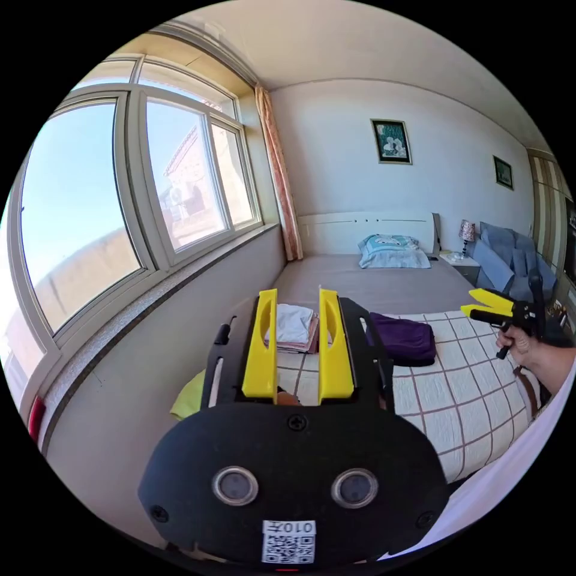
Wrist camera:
1. Would you say the spot at (255, 226) sits under 400 centimetres away from the camera? (Y/N)
Y.
2. Would you say the spot at (223, 221) sits under 300 centimetres away from the camera? (Y/N)
Y.
3. Would you say the spot at (227, 308) sits under 200 centimetres away from the camera? (Y/N)
Y.
4. Would you say the spot at (430, 275) sits under 120 centimetres away from the camera? (Y/N)
N.
